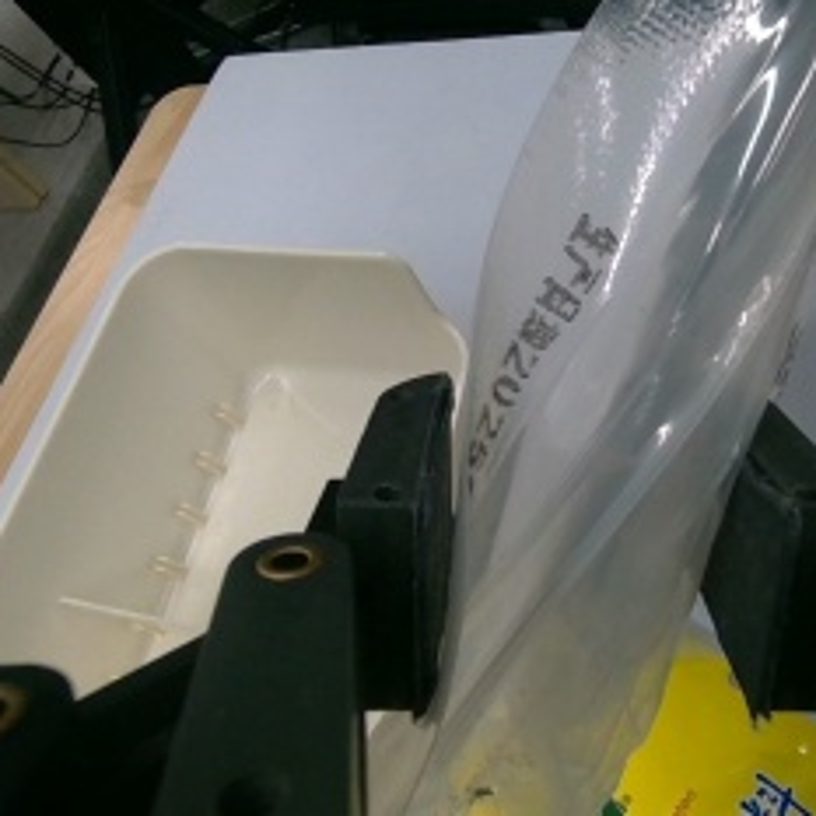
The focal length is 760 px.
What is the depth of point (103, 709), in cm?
6.3
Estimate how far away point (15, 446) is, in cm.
42.9
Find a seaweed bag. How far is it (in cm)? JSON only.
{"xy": [705, 131], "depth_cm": 7.4}
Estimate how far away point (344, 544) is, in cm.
7.3
